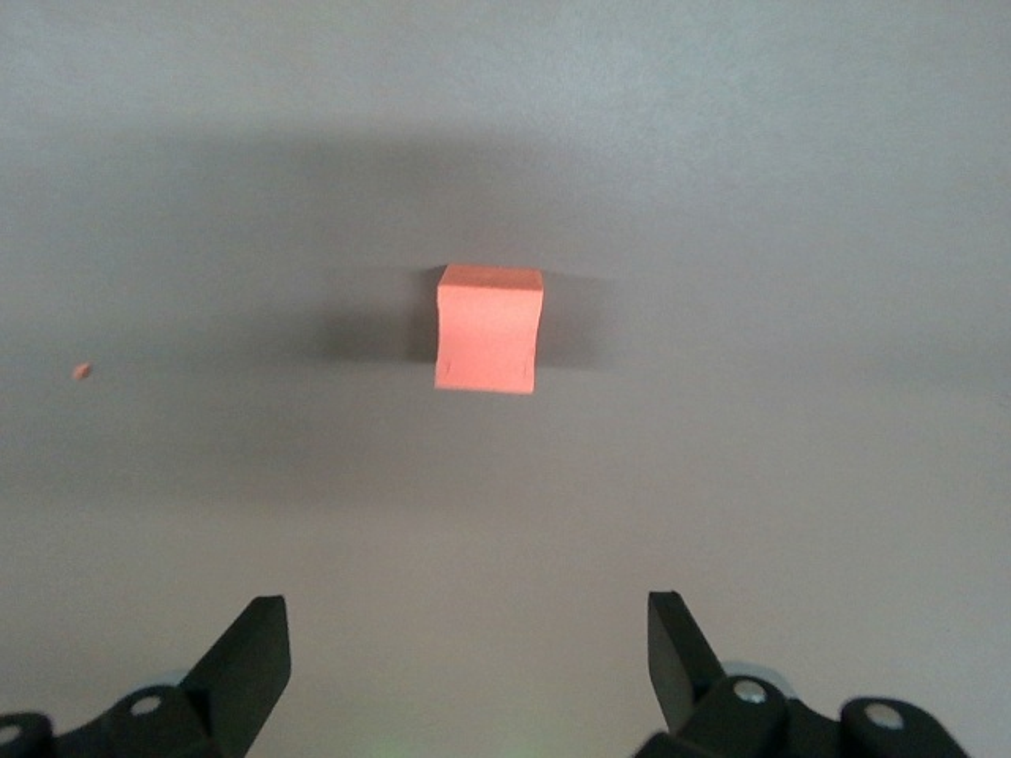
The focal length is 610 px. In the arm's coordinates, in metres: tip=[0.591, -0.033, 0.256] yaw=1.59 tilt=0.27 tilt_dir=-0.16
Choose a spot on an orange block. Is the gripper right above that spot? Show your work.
Orange block: at (490, 307)
Spot straight below the gripper: (504, 347)
Gap right in the picture ≈ -0.008 m
Gap up in the picture ≈ 0.024 m
Picture right, in the arm's axes = (cos(yaw), sin(yaw)) = (cos(1.59), sin(1.59)) = (-0.019, 1.000)
Picture up, in the arm's axes = (-sin(yaw), cos(yaw)) = (-1.000, -0.019)
Move = gap right · picture right + gap up · picture up = -0.008 · (-0.019, 1.000) + 0.024 · (-1.000, -0.019) = (-0.024, -0.008) m
Goal = tip + move = (0.591, -0.033) + (-0.024, -0.008) = (0.567, -0.041) m
Length of the move = √((-0.024)² + (-0.008)²) = 0.025 m
Lined up (within 0.02 m)? 0.025 ≥ 0.02, so no
